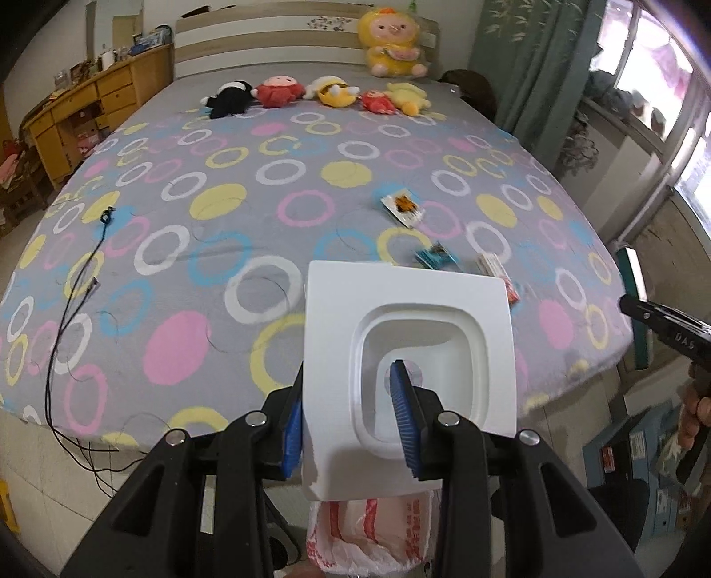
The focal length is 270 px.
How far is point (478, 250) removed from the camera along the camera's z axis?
46.1 centimetres

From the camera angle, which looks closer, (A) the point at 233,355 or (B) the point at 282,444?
(B) the point at 282,444

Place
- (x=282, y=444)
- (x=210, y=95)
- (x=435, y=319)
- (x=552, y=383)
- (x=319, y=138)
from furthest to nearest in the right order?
(x=210, y=95) → (x=319, y=138) → (x=552, y=383) → (x=435, y=319) → (x=282, y=444)

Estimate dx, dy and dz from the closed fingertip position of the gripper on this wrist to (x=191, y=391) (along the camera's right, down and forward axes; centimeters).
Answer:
(-18.6, 7.3, 13.4)

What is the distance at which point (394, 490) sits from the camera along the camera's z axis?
0.087m

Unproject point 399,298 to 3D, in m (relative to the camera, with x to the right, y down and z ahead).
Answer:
(0.018, 0.000, 0.105)

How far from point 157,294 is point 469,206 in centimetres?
61.4

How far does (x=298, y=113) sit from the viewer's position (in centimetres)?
72.7

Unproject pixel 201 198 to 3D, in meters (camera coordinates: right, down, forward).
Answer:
(-0.290, -0.192, 0.444)

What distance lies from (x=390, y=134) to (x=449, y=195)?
31.2cm

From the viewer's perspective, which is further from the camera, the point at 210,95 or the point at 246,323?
the point at 210,95

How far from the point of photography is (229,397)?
27.0 cm

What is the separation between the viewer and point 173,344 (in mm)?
290

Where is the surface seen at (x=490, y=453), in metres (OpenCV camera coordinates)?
(0.040, 0.045, 0.063)

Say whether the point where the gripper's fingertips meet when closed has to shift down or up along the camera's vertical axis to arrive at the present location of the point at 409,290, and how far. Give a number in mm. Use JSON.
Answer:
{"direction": "up", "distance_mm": 38}

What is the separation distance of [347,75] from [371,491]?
1.664 metres

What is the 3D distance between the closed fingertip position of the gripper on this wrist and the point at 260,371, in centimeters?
19.9

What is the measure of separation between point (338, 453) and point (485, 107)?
1.926m

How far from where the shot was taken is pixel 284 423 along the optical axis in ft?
0.247

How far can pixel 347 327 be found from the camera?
9.9cm

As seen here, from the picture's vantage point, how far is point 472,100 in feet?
4.108

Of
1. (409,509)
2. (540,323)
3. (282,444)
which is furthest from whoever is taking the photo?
(409,509)

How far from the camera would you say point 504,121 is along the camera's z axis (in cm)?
112.8

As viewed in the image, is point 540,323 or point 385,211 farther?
point 385,211

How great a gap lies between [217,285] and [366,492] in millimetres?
339

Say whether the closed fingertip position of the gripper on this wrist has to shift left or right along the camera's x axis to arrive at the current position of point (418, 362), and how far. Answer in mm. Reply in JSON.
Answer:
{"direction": "right", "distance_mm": 32}

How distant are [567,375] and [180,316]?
2.005ft
